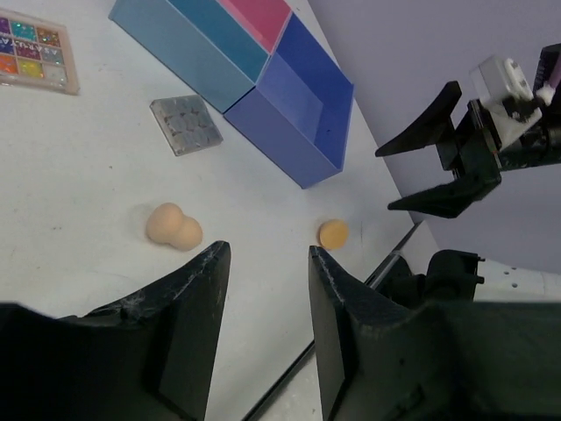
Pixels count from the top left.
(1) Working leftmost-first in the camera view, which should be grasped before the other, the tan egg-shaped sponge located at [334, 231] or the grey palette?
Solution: The grey palette
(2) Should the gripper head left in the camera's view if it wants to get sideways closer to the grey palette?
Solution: Yes
